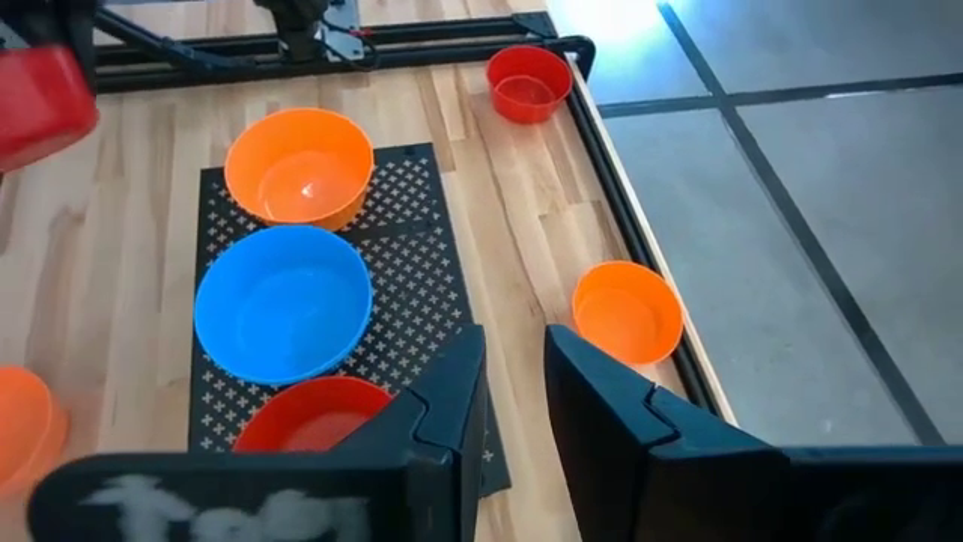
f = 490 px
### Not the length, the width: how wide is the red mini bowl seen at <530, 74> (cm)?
about 11.7 centimetres

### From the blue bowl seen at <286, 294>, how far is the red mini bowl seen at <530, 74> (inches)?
about 20.2 inches

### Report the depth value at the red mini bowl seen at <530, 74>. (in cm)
about 72.6 centimetres

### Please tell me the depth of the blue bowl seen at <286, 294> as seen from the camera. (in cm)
about 38.3 centimetres

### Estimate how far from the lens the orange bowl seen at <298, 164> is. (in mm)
about 442 millimetres

